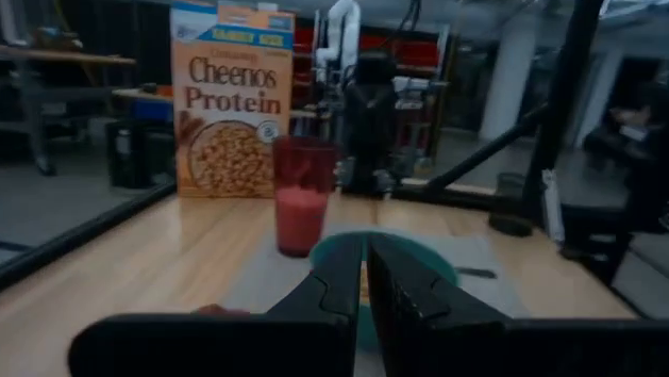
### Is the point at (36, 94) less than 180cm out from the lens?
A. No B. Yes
A

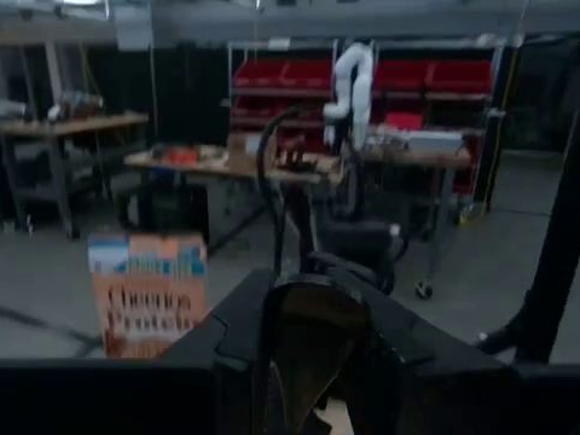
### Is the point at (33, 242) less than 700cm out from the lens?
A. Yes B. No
A

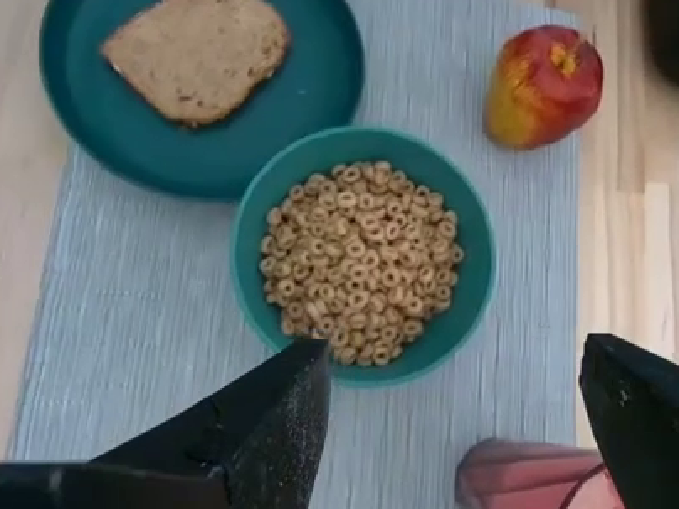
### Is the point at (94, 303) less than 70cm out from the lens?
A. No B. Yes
B

